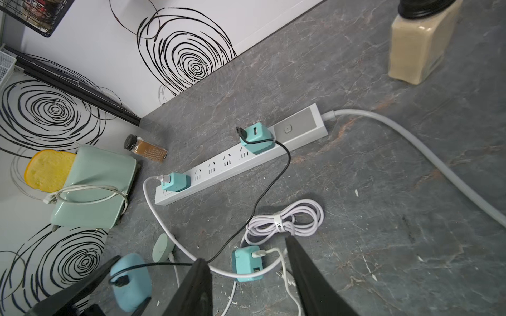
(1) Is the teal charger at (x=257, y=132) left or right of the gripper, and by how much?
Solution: right: 9 millimeters
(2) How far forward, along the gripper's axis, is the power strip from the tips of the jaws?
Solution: 233 millimeters
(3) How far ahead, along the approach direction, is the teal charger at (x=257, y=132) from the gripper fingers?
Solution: 216 millimeters
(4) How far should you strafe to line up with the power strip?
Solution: right: 82 millimeters
